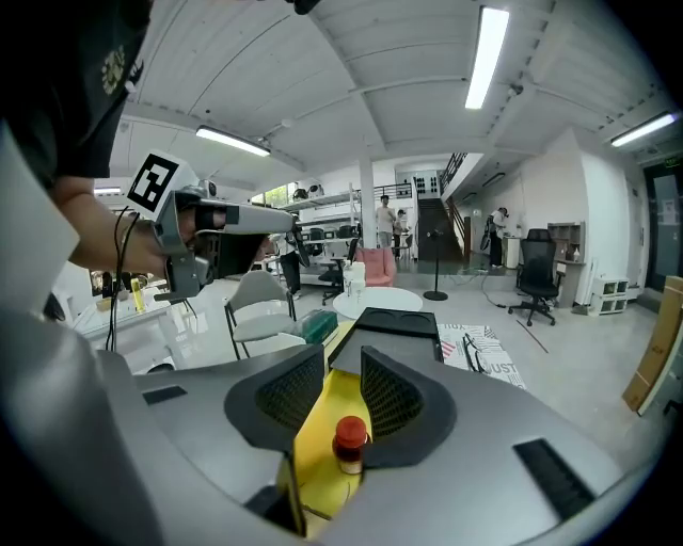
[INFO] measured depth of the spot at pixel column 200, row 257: 14.2 centimeters
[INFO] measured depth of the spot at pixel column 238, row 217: 14.2 centimeters
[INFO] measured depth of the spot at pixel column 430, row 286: 288.8 centimeters
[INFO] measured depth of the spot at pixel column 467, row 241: 386.1 centimeters
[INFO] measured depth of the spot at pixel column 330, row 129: 219.9 centimeters
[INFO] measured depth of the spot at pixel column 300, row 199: 347.1 centimeters
